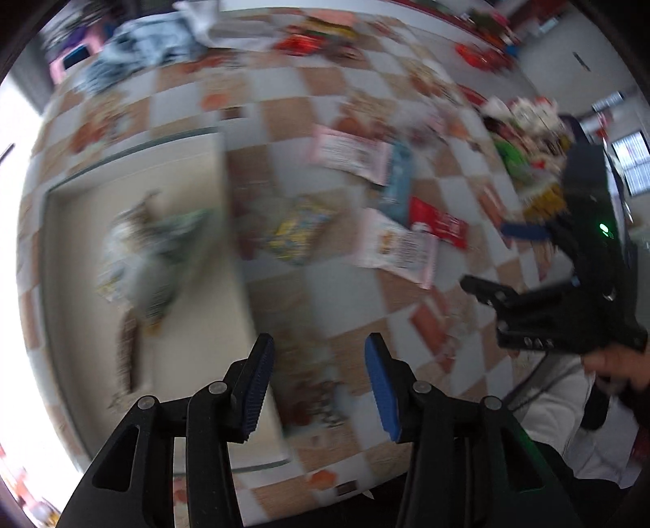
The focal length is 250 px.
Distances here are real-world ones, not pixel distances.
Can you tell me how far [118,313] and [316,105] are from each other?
0.962ft

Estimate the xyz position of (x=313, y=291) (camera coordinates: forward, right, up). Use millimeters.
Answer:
(214, -4, -12)

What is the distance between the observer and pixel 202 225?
150 millimetres

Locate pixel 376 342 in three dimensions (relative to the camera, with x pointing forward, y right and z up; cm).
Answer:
(10.2, 2.4, -2.8)

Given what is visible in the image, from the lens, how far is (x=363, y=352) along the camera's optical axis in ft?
0.71

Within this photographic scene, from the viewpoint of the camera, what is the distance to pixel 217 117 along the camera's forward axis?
0.683 ft

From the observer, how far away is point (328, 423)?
204 mm

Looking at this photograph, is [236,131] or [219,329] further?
[236,131]

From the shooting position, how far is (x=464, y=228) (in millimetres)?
248

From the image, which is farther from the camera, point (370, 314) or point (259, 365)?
point (370, 314)

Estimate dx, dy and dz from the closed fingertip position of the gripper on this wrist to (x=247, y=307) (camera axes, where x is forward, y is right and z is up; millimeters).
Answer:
(68, -59, 9)

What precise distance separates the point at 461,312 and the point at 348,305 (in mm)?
140

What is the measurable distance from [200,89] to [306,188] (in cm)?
18.8

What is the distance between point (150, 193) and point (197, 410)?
8.15 inches

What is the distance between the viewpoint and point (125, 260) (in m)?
0.12

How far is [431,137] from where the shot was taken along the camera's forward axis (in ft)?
0.89

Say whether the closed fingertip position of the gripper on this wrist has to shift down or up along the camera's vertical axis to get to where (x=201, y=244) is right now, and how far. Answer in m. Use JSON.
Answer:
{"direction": "up", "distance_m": 0.057}

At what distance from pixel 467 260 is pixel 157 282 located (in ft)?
1.01

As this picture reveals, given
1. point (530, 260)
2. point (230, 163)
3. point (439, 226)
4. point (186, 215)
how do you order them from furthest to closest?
point (530, 260)
point (439, 226)
point (230, 163)
point (186, 215)

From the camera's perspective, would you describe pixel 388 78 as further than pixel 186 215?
Yes

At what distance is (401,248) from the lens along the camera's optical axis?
0.21 metres

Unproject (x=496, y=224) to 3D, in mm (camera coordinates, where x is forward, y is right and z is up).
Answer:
(280, 248, 73)

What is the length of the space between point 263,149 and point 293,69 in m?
0.14

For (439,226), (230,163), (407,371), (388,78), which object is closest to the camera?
(407,371)

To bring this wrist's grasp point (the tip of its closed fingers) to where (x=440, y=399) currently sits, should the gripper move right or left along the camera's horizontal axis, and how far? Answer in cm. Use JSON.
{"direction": "right", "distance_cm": 3.8}

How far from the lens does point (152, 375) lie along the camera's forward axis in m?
0.17

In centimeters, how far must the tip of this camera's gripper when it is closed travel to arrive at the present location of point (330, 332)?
8.4
